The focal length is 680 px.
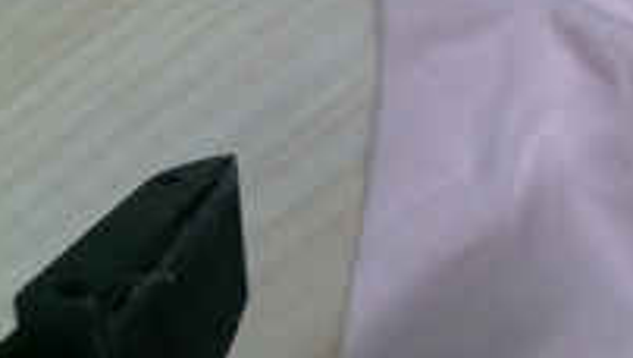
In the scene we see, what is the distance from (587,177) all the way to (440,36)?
50 mm

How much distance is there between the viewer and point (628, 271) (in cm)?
14.7

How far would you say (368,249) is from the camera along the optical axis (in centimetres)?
15.6

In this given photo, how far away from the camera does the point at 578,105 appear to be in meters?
0.16

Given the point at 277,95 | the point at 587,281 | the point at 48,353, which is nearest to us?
the point at 48,353

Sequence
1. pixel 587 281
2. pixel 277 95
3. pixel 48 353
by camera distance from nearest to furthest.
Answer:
pixel 48 353, pixel 587 281, pixel 277 95

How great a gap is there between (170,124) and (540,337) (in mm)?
99

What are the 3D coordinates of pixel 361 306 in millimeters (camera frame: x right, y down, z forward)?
(11, 28, 154)

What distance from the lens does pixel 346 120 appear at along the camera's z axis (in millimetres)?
164

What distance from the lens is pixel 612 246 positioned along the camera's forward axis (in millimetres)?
148

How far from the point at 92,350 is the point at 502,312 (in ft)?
0.34

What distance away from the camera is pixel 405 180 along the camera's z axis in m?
0.16

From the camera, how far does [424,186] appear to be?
0.16m

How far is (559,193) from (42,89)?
12.5 centimetres

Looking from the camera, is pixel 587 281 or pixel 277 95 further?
pixel 277 95

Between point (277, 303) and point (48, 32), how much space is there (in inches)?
3.41

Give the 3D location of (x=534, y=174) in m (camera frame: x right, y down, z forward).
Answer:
(0.051, -0.001, 0.155)

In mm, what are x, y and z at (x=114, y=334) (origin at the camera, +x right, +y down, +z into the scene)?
(-19, 15, 69)

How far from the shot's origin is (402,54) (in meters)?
0.17

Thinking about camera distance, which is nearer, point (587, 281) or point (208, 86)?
point (587, 281)

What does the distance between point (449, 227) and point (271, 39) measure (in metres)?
0.06

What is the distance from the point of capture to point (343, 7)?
6.72 inches

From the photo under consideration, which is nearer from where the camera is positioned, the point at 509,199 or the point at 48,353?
the point at 48,353
